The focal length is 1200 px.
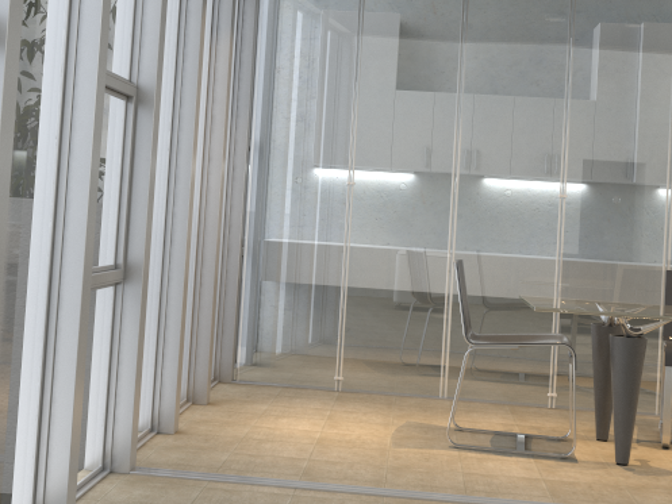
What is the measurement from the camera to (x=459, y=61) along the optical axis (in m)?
7.64

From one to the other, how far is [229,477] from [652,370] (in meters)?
3.52

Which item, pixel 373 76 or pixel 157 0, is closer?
pixel 157 0

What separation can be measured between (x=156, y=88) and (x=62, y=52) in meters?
0.97

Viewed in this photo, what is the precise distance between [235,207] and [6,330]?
409 centimetres

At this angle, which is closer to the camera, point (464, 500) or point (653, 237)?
point (464, 500)

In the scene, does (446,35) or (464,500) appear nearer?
(464,500)

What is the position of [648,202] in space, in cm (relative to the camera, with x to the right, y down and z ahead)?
(195, -32, 757)

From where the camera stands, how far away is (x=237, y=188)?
25.3ft

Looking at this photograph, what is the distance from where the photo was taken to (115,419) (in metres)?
5.01

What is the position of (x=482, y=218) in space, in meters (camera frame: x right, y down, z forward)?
(0.92, -0.22, 7.64)

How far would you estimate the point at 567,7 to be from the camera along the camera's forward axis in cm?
753

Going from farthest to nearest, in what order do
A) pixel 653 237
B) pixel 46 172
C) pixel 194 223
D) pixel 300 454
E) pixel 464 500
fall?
pixel 653 237, pixel 194 223, pixel 300 454, pixel 464 500, pixel 46 172

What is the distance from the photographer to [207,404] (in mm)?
6865

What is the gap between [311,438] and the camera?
6.08 meters

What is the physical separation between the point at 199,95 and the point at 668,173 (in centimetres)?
322

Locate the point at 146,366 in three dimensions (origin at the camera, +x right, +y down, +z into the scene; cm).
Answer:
(-90, 54, 573)

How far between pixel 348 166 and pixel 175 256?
2.03 metres

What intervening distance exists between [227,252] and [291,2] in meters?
1.67

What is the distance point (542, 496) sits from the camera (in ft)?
16.9

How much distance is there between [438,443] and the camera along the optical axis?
243 inches

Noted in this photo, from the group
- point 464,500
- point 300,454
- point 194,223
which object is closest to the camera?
point 464,500

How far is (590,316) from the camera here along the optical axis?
759cm
